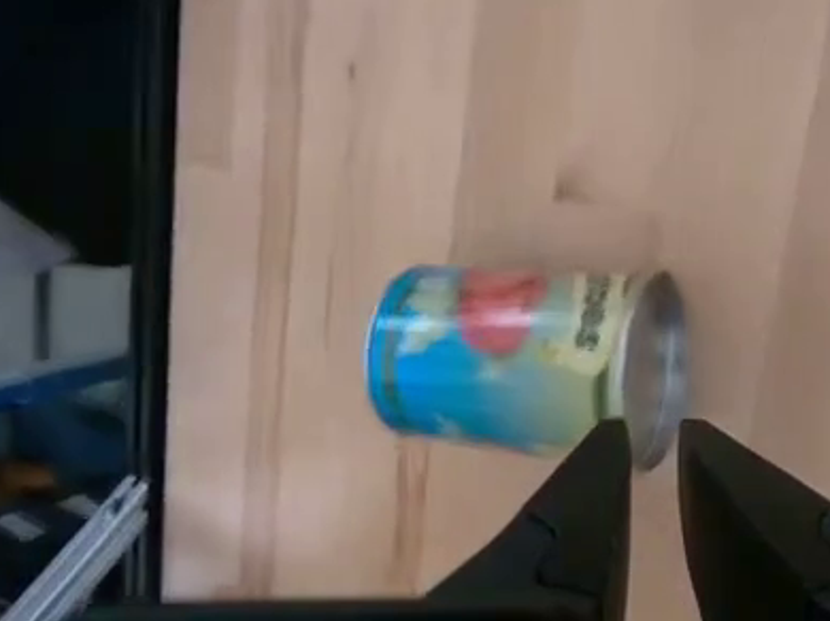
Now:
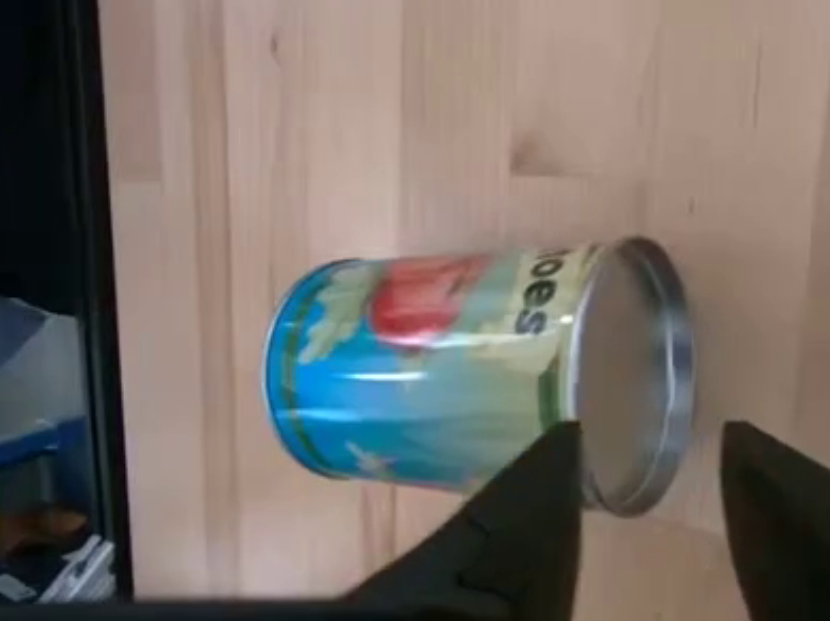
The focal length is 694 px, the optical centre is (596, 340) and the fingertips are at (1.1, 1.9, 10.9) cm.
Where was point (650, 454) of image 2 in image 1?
[653, 428]
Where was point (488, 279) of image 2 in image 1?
[551, 301]
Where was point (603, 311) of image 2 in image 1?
[639, 326]
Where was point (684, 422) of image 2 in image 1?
[678, 405]
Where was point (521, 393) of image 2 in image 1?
[579, 390]
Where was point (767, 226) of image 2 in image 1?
[749, 258]
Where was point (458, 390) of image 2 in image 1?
[530, 385]
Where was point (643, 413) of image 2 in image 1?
[649, 399]
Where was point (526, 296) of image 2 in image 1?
[583, 318]
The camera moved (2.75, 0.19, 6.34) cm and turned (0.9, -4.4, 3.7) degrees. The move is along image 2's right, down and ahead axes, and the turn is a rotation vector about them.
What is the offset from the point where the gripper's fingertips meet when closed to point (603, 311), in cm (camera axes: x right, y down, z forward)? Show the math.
In image 1: (639, 326)
Lens distortion: small
With the camera's turn undone = (639, 326) rotated by (-0.9, 4.4, -3.7) degrees = (692, 332)
Disparity in x = 692 − 603 = 89 px
Pixels from centre = 692 − 596 = 96 px
Depth = (focal length × move right − pixels from centre × move ahead) / disparity = (694 × 2.75 − 96 × 6.34) / 89 = (1908.5 − 608.64) / 89 = 1299.86 / 89 = 14.6 cm
Right of the camera = (x − centre x) × depth / focal length = (603 − 596) × 14.6 / 694 = 0.1 cm
Down from the camera = (y − centre y) × depth / focal length = (311 − 340) × 14.6 / 694 = -0.6 cm
From the fingertips = (right, down, depth) − fingertips = (0.1, -0.6, 14.6) − (1.1, 1.9, 10.9) = (-1.0, -2.5, 3.7) cm
Is that point where the fingertips would close? no
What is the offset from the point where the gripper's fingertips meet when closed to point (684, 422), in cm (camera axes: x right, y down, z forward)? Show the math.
In image 1: (678, 405)
Lens distortion: small
With the camera's turn undone = (678, 405) rotated by (-0.9, 4.4, -3.7) degrees = (737, 410)
Disparity in x = 737 − 684 = 53 px
Pixels from centre = 737 − 596 = 141 px
Depth = (focal length × move right − pixels from centre × move ahead) / disparity = (694 × 2.75 − 141 × 6.34) / 53 = (1908.5 − 893.94) / 53 = 1014.56 / 53 = 19.1 cm
Right of the camera = (x − centre x) × depth / focal length = (684 − 596) × 19.1 / 694 = 2.4 cm
Down from the camera = (y − centre y) × depth / focal length = (422 − 340) × 19.1 / 694 = 2.3 cm
From the fingertips = (right, down, depth) − fingertips = (2.4, 2.3, 19.1) − (1.1, 1.9, 10.9) = (1.3, 0.4, 8.2) cm
Is that point where the fingertips would close? no
